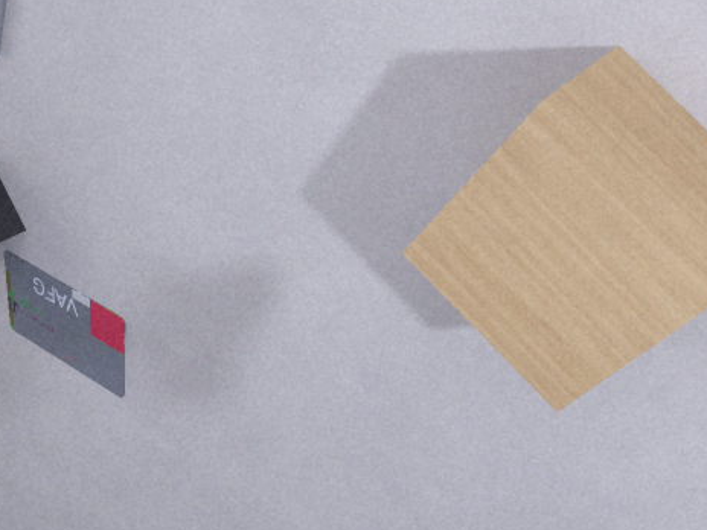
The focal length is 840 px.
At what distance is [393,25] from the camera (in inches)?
10.62

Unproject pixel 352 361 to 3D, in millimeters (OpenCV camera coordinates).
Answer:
(0, 39, 341)

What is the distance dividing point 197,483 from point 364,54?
25.8 centimetres

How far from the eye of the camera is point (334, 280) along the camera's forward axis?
328 millimetres

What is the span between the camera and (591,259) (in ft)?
0.656

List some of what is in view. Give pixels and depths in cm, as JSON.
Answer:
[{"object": "card", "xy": [66, 323], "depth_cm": 44.0}, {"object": "block", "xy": [595, 230], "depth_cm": 19.6}]

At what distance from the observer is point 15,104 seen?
38.8 cm

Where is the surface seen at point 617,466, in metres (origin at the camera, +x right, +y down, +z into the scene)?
(0.093, 0.071, 0.293)

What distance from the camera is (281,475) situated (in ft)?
1.303

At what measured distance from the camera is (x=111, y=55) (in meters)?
0.343

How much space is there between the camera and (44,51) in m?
0.363

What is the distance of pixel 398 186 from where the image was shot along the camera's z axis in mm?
294
